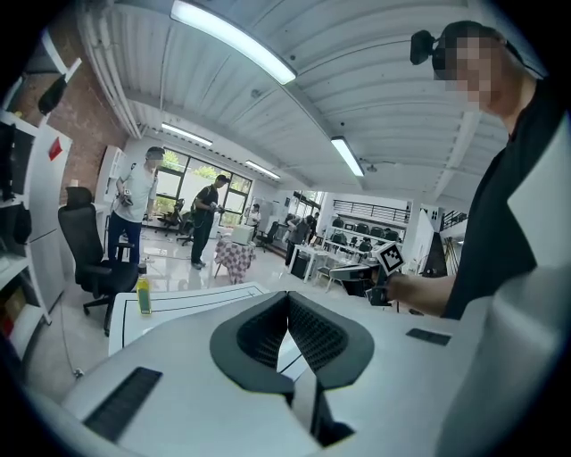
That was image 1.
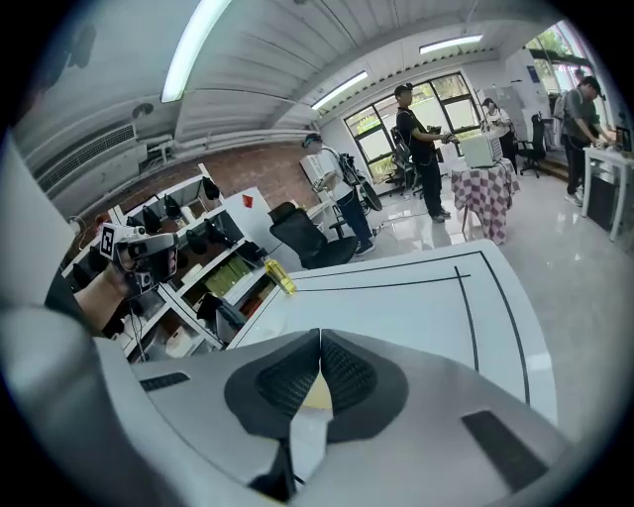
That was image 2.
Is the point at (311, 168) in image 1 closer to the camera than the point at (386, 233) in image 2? Nope
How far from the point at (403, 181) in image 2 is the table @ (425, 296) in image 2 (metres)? 4.7
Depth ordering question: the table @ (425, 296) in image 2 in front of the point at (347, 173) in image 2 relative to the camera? Yep
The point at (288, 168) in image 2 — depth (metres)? 3.5
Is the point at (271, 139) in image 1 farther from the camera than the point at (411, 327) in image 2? Yep
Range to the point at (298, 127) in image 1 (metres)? 2.3
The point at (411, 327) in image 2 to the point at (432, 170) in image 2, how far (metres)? 2.3
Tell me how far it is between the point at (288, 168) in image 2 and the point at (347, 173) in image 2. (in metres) 2.4
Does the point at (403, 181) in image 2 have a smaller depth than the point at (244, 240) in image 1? Nope
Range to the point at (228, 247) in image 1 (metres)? 2.1
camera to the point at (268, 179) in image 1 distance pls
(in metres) 5.9
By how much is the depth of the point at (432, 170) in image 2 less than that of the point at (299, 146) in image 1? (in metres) 1.4
